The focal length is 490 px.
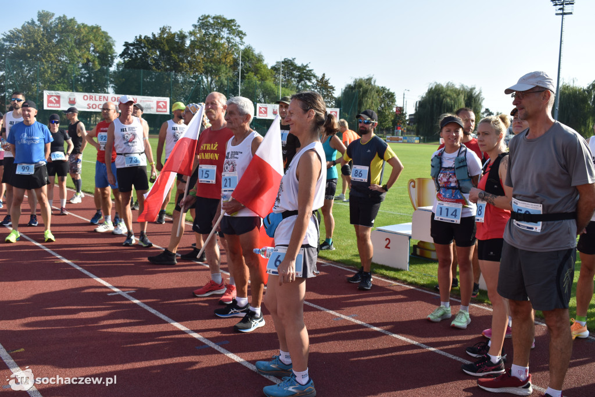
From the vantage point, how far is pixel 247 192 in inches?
159

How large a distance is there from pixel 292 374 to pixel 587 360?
8.85 ft

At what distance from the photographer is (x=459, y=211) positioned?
493cm

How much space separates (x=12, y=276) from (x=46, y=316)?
1.75m

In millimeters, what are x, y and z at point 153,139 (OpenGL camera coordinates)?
(-12774, 5187, -43125)

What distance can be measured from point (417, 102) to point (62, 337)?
73460 millimetres

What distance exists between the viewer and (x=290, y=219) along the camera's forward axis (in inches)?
132

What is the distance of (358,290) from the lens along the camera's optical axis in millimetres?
6340

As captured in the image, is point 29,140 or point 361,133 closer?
point 361,133

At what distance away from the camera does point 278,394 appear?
11.2 ft

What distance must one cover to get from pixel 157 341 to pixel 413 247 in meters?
4.99

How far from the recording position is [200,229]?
5.65 meters

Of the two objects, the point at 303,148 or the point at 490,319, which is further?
the point at 490,319

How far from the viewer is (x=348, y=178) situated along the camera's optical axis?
9.84m

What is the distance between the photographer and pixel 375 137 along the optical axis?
6.51 m

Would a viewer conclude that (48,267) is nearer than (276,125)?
No

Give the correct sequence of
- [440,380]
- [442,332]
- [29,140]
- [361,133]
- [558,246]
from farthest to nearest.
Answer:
[29,140], [361,133], [442,332], [440,380], [558,246]

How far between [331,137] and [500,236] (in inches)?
172

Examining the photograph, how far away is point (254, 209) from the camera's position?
4.00m

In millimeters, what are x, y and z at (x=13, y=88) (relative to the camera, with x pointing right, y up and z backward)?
(-17877, 6884, -30516)

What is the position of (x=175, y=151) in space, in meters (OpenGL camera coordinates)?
(-1.46, 0.56, -5.80)

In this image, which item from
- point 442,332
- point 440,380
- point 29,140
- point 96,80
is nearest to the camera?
point 440,380

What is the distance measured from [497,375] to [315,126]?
99.0 inches
